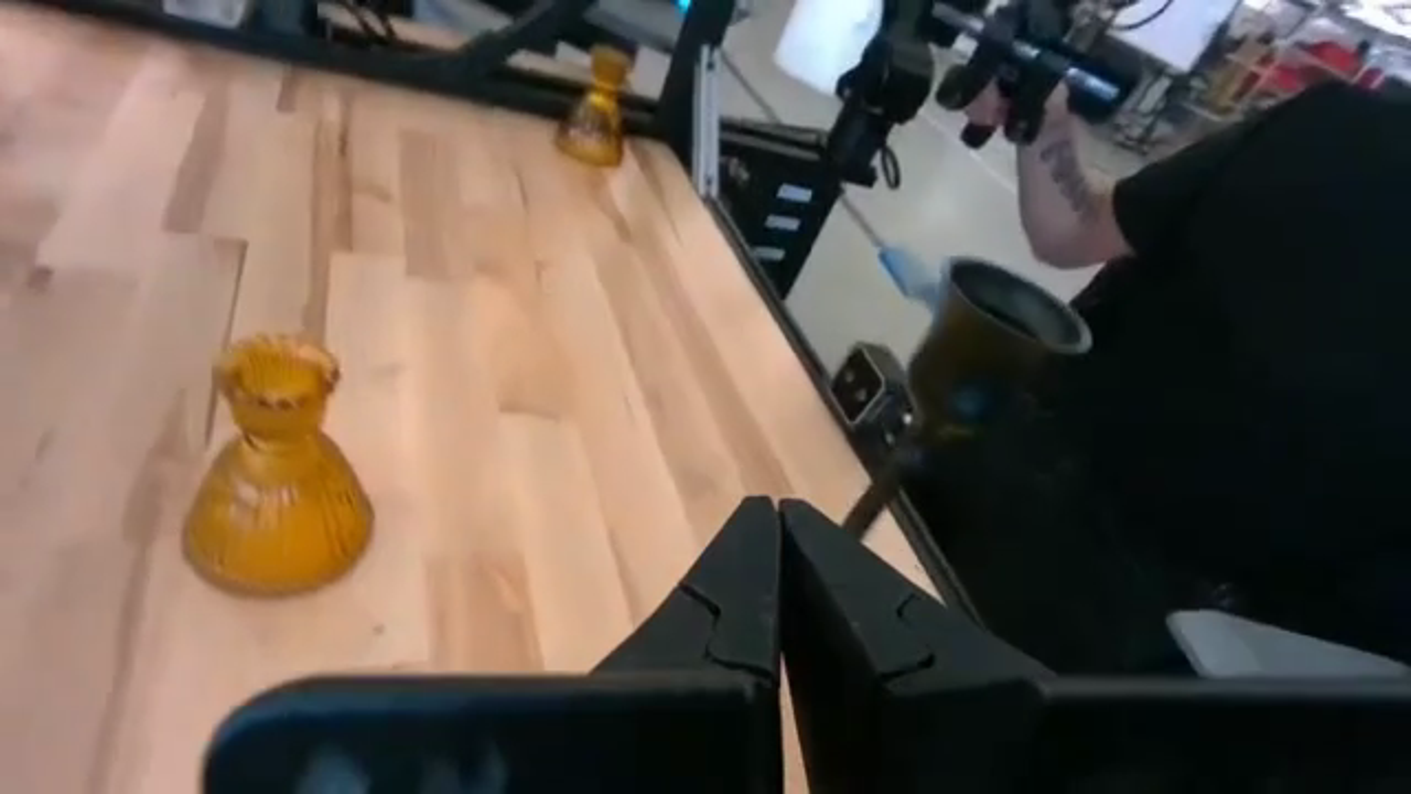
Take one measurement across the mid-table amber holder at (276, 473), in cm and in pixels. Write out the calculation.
True size ≈ 9.1 cm
Edge pixels: (264, 595), (315, 345)
Size in the image = √((315 − 264)² + (595 − 345)²) = 255 px
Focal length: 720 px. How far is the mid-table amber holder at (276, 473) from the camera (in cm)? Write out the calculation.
Distance = focal length × true size / size in the image = 720 × 9.1 / 255 = 25.7 cm
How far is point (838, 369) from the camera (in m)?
0.46
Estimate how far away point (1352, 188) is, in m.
0.56
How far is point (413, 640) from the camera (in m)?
0.26
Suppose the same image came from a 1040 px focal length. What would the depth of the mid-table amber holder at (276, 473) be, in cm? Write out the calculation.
Distance = focal length × true size / size in the image = 1040 × 9.1 / 255 = 37.1 cm
